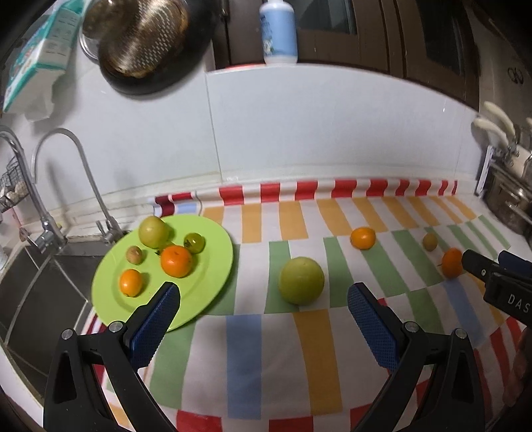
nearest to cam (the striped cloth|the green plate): The striped cloth
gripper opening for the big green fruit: 4.7 centimetres
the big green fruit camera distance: 18.7 centimetres
